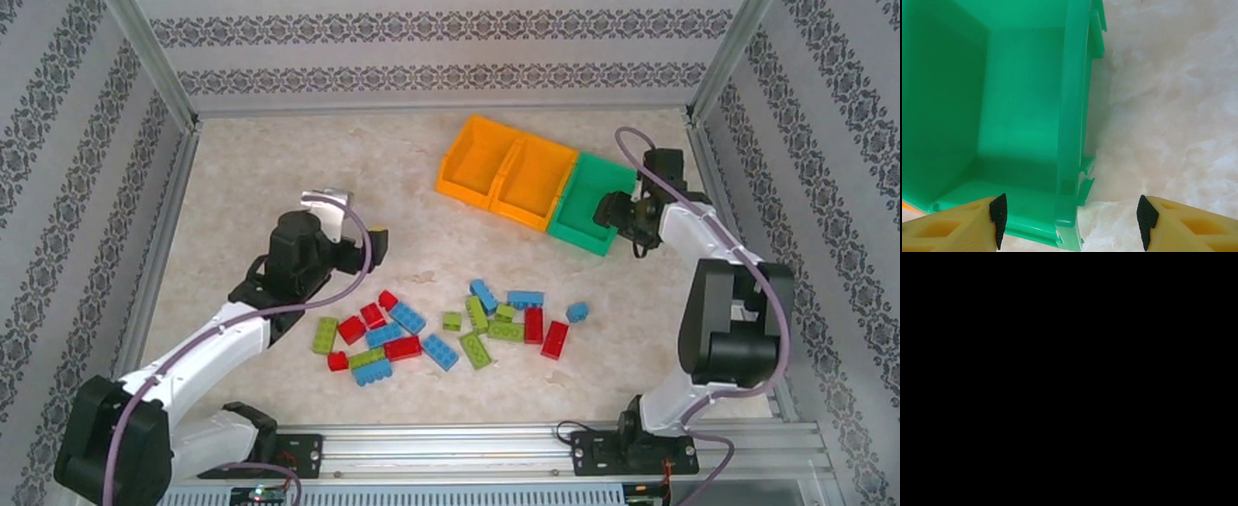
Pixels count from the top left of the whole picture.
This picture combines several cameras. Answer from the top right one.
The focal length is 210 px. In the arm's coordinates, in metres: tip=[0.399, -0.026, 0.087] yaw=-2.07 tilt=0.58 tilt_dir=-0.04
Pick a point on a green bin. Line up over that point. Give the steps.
Green bin: at (1023, 105)
Where the gripper would land: (1071, 206)
Error right in the image ≈ -0.064 m
Error up in the image ≈ 0.062 m
Image right, in the arm's axes = (cos(yaw), sin(yaw)) = (cos(-2.07), sin(-2.07)) = (-0.479, -0.878)
Image up, in the arm's axes = (-sin(yaw), cos(yaw)) = (0.878, -0.479)
Move = error right · image right + error up · image up = -0.064 · (-0.479, -0.878) + 0.062 · (0.878, -0.479) = (0.085, 0.026) m
Goal = tip + move = (0.399, -0.026) + (0.085, 0.026) = (0.484, 0.000) m
Distance to move = √(0.085² + 0.026²) = 0.089 m
Lined up before the move (within 0.02 m)? 0.089 ≥ 0.02, so no
